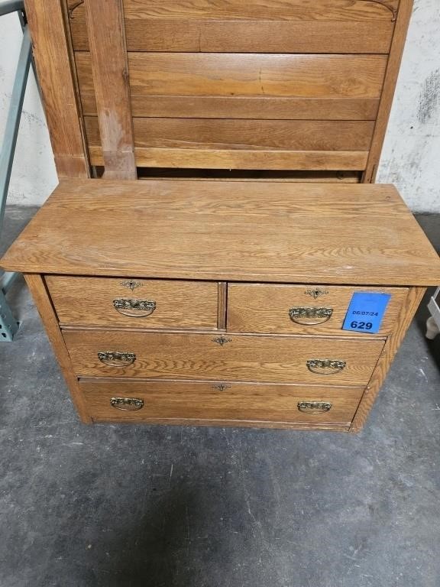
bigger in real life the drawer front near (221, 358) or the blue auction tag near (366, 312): the drawer front
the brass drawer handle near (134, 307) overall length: 0.4 ft
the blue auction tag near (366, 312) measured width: 0.3 ft
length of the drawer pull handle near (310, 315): 0.4 ft
